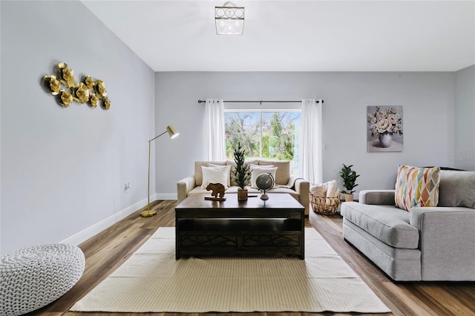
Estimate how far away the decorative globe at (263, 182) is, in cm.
255.1
